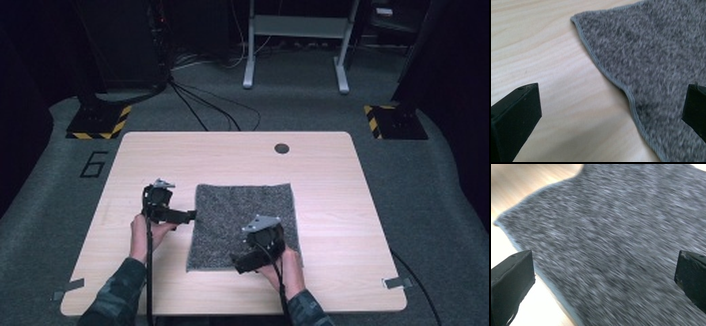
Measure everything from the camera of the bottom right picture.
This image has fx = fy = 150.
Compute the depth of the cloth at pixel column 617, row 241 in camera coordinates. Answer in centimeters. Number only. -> 16.8
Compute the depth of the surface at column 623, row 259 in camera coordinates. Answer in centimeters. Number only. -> 15.7
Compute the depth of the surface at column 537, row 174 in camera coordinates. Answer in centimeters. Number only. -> 21.8
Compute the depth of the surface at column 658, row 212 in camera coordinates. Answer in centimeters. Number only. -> 18.7
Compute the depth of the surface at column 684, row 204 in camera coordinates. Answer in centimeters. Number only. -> 19.2
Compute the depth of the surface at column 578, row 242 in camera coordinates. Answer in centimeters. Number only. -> 16.7
